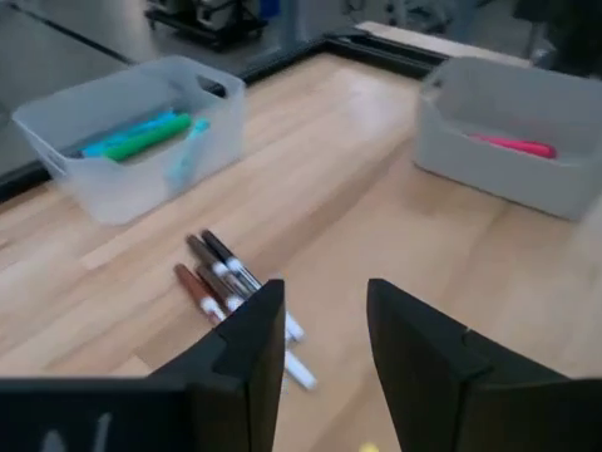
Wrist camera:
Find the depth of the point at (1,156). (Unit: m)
2.025m
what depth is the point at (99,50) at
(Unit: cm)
304.5cm
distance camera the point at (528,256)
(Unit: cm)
35.8cm
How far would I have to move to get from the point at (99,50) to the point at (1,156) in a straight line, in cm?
141.1cm
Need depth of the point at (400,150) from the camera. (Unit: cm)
48.1cm
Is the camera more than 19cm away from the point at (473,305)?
yes
